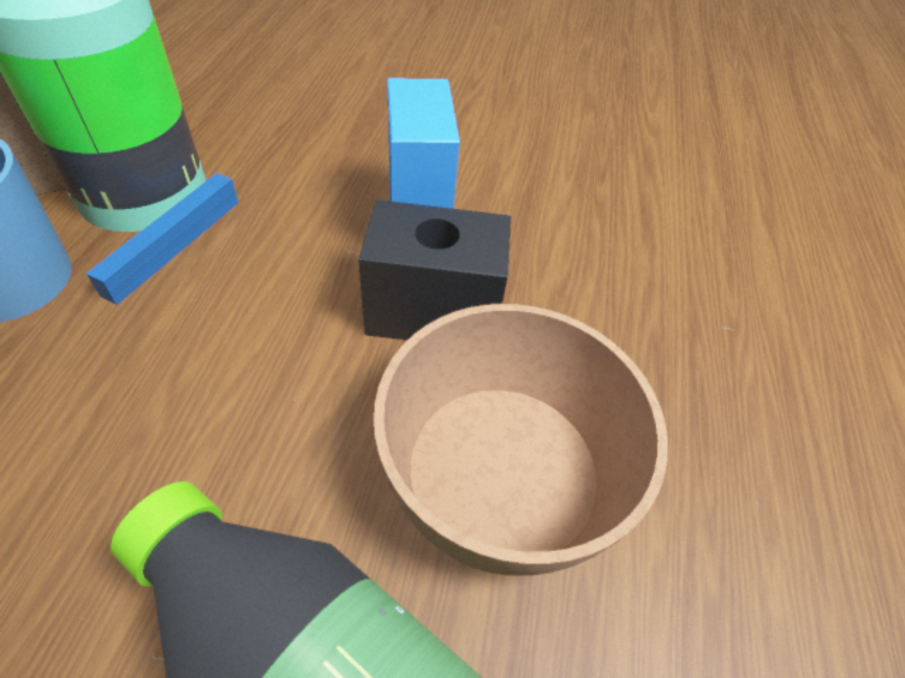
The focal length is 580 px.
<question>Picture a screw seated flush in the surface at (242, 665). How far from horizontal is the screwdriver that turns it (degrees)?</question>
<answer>70 degrees</answer>
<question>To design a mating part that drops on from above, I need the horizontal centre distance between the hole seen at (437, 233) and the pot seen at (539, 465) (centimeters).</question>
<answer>9.2 cm</answer>
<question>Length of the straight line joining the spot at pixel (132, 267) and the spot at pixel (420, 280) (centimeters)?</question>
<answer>14.5 cm</answer>
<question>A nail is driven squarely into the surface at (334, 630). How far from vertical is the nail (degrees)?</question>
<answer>20 degrees</answer>
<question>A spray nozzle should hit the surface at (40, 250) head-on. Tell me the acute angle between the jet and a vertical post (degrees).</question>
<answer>87 degrees</answer>
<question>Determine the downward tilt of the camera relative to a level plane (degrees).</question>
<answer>52 degrees</answer>
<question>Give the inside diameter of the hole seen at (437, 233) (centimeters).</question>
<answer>2.0 cm</answer>
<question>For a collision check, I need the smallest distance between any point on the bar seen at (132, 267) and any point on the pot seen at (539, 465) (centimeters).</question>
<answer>15.1 cm</answer>
